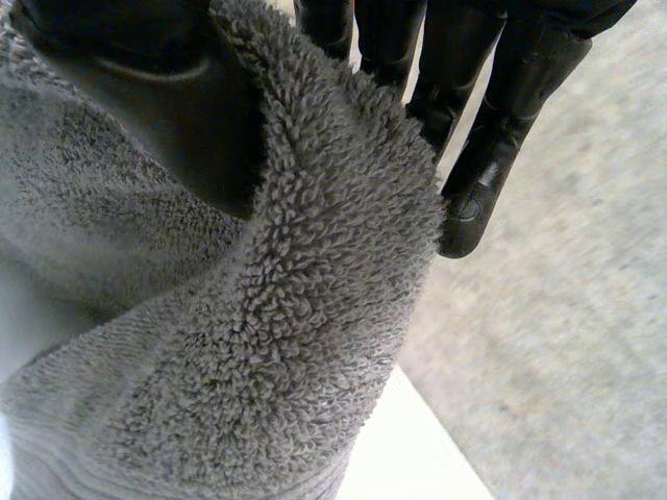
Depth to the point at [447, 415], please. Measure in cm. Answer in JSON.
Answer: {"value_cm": 68}
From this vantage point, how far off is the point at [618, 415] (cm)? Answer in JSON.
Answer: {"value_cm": 57}
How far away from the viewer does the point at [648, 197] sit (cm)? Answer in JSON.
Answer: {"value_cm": 55}
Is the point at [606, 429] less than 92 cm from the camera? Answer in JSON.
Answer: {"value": true}
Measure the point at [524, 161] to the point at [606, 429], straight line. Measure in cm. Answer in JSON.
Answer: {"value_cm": 40}
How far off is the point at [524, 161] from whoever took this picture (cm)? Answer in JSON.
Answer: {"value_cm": 62}
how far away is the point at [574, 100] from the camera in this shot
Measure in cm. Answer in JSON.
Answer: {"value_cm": 59}
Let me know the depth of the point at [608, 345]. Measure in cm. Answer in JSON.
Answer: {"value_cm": 57}
